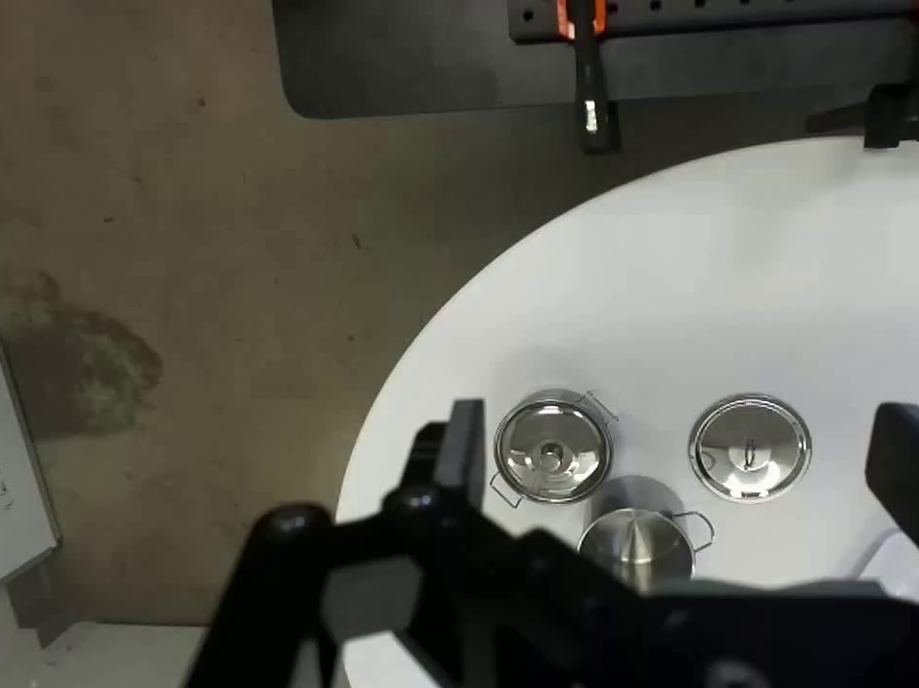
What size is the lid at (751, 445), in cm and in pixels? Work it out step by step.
True span ≈ 9.8 cm
Edge pixels: (701, 479), (797, 416)
Apparent span = √((797 − 701)² + (479 − 416)²) = 115 px
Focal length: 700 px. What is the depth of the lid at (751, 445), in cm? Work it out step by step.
Distance from the camera = focal length × true span / apparent span = 700 × 9.8 / 115 = 59.7 cm
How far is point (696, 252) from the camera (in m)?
0.567
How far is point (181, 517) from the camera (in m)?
1.708
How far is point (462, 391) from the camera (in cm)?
63.5
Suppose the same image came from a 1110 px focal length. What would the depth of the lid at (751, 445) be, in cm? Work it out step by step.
Distance from the camera = focal length × true span / apparent span = 1110 × 9.8 / 115 = 94.6 cm
